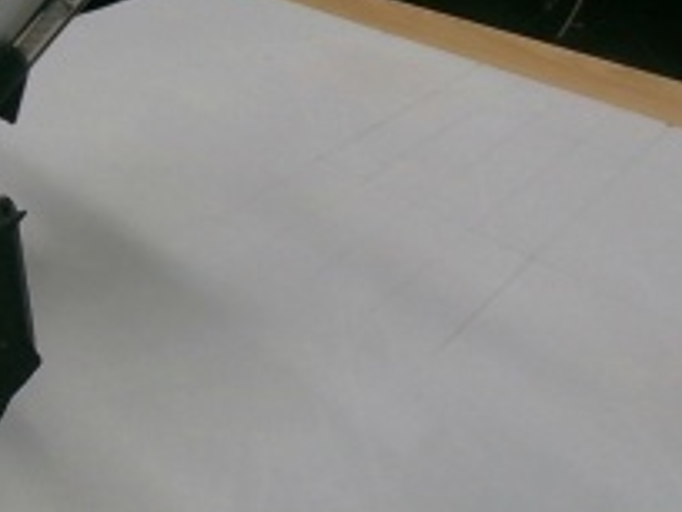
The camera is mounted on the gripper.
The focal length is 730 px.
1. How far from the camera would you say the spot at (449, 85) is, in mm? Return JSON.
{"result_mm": 437}
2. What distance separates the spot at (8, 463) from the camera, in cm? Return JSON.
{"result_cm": 23.0}
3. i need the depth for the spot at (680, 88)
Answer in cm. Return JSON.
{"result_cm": 47.6}
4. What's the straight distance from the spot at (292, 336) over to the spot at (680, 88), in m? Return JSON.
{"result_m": 0.345}
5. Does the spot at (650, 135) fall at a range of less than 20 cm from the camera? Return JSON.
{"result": false}
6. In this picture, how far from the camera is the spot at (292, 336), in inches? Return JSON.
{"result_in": 10.8}
